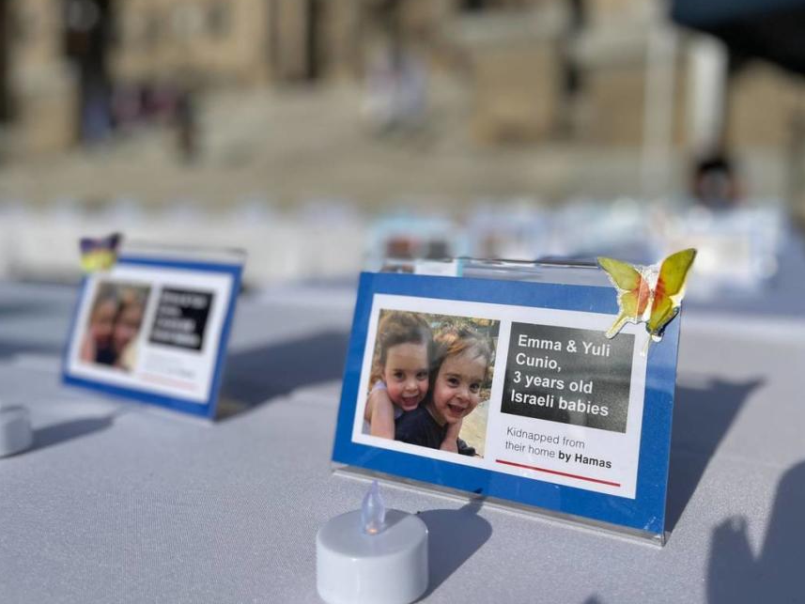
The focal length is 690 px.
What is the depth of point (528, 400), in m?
0.299
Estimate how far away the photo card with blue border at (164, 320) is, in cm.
41.9
